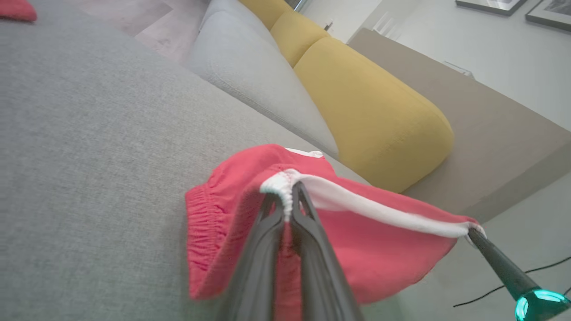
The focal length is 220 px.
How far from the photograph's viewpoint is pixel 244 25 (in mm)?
1231

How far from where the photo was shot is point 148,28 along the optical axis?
4.116 ft

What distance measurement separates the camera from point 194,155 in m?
0.216

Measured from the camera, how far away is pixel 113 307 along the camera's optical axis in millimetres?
113

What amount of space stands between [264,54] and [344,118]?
45.3 cm

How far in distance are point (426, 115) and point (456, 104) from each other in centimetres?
34.5

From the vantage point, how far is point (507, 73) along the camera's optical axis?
1036mm

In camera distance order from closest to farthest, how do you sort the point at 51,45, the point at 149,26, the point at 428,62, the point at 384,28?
1. the point at 51,45
2. the point at 428,62
3. the point at 149,26
4. the point at 384,28

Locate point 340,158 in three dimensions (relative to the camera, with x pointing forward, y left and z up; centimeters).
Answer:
(87.6, -22.1, 4.7)

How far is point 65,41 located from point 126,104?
9.7 cm

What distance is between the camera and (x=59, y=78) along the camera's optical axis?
0.563 feet

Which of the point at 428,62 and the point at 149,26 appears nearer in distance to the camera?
the point at 428,62

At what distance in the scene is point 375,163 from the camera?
2.605ft

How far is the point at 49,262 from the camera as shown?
105 mm

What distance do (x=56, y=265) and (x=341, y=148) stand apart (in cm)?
86.9

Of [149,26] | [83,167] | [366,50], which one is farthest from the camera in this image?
[366,50]

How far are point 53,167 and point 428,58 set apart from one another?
145.1cm

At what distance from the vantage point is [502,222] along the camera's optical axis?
0.861 meters

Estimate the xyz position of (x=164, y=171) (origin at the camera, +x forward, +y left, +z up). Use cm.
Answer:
(18.3, 10.2, -0.1)

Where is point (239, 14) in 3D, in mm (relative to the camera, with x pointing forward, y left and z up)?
(1488, 320, 1089)

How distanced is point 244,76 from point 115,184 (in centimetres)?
53.3

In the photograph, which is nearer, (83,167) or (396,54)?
(83,167)

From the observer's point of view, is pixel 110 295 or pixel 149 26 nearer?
pixel 110 295
